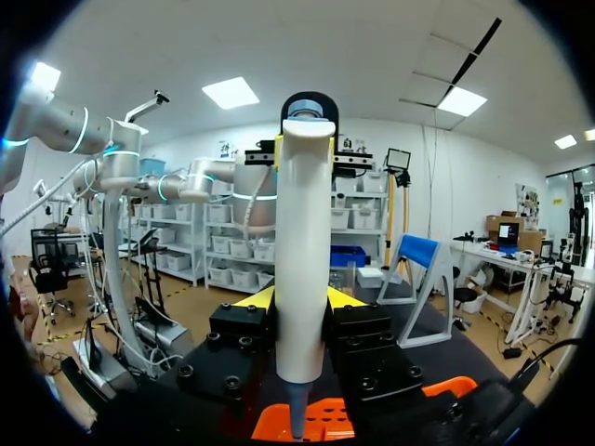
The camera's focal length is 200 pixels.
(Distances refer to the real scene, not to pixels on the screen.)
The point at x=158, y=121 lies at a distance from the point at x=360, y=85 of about 3.27 m.
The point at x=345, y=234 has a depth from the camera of 2.71 m.
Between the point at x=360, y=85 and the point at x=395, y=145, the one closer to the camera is the point at x=360, y=85.
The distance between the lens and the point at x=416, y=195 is 2.52 m.
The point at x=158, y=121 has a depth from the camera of 2.46 m.
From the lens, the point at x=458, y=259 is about 2.25 m away.
